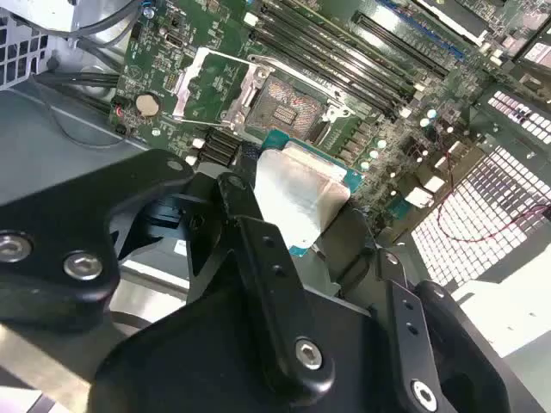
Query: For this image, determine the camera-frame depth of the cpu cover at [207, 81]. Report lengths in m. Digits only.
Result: 0.296
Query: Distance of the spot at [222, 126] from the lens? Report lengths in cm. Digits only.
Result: 31.8
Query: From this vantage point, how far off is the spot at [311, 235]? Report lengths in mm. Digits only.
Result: 156
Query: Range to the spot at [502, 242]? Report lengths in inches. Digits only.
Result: 9.7
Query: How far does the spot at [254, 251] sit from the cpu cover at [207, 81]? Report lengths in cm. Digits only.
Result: 25.2
